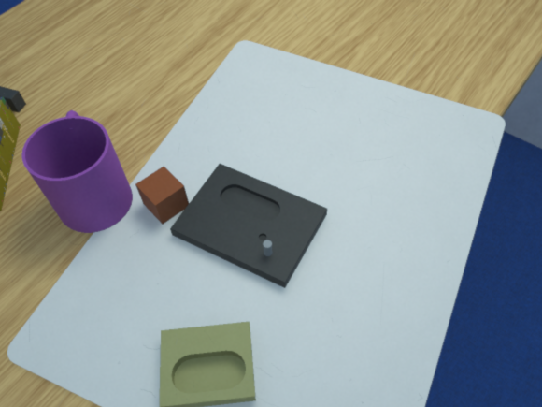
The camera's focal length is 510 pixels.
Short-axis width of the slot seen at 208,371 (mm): 36
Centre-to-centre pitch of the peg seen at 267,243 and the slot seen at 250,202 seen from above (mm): 68
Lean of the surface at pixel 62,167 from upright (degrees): 0
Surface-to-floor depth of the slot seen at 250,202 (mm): 6
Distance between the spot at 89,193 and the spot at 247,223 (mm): 163
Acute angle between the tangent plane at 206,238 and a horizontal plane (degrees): 0
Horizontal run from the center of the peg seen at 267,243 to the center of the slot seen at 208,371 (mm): 135
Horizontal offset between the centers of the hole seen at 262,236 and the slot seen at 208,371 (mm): 151
